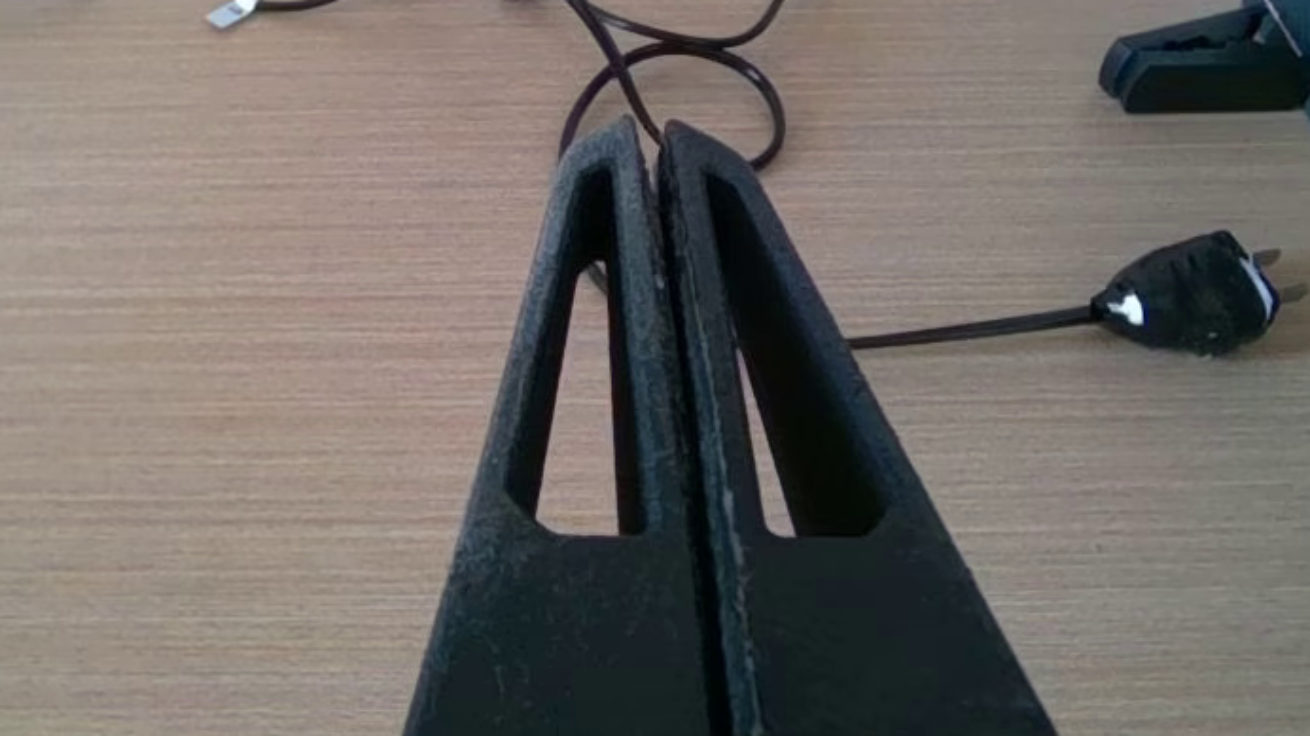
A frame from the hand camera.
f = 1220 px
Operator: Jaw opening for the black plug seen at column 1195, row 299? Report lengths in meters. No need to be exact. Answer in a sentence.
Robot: The black plug seen at column 1195, row 299 measures 0.03 m across.
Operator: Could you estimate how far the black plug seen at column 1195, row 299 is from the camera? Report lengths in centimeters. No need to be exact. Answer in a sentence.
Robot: The camera sees the black plug seen at column 1195, row 299 at a depth of 32 cm.
